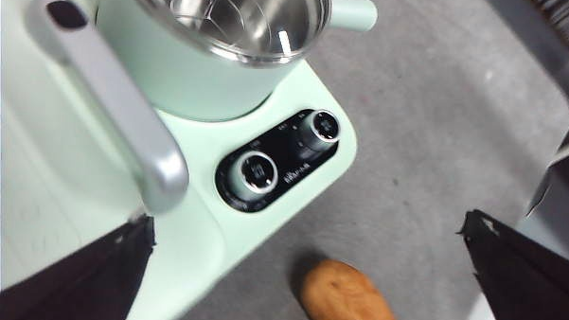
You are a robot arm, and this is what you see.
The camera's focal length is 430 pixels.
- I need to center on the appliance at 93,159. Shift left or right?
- Left.
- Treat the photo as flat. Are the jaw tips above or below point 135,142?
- The jaw tips appear below point 135,142 in the photo.
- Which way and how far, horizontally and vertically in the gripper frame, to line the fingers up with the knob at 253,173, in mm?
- The alignment correction needed for the knob at 253,173 in the end effector's frame is 43 millimetres to the left and 75 millimetres down.
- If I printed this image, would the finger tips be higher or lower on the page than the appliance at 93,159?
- The finger tips are lower in the image.
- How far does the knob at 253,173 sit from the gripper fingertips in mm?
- 199 millimetres, roughly.
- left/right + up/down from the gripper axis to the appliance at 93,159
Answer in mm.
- Shift 127 millimetres to the left and 37 millimetres down.
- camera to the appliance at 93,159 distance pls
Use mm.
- I'd estimate 252 millimetres.
